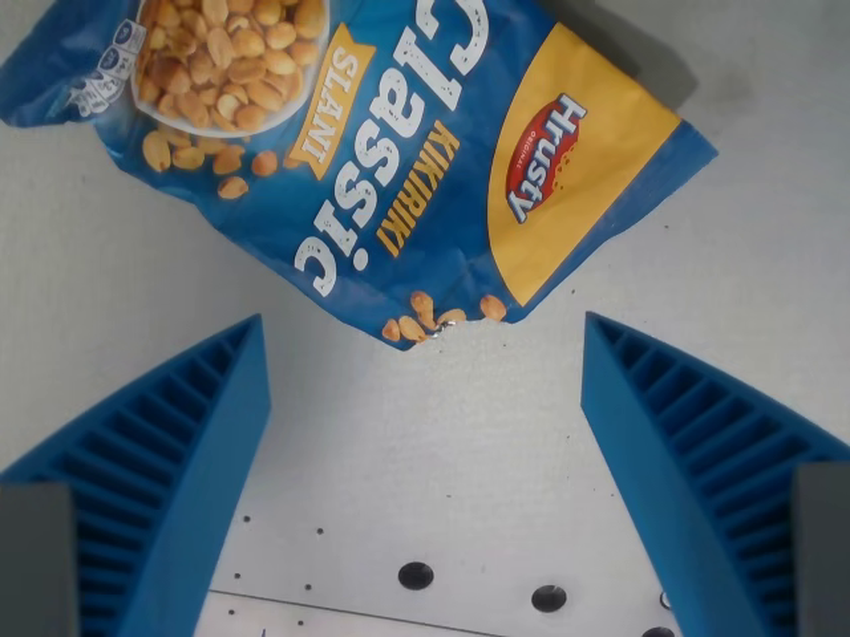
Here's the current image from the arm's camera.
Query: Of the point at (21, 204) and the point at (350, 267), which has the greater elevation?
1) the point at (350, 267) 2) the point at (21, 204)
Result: 1) the point at (350, 267)
